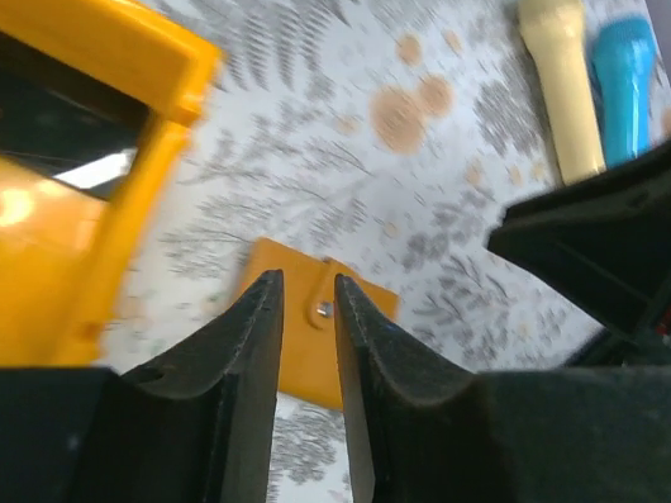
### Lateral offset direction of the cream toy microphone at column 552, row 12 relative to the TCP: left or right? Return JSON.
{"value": "right"}

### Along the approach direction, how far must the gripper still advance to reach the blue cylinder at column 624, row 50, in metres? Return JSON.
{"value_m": 0.307}

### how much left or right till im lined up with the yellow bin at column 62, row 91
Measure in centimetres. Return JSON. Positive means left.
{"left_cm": 12.1}

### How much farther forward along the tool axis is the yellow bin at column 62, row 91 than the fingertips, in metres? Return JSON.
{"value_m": 0.122}

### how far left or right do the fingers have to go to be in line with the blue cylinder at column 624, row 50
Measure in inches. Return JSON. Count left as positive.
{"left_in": -10.6}

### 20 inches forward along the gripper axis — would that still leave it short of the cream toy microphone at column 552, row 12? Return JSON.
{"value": false}

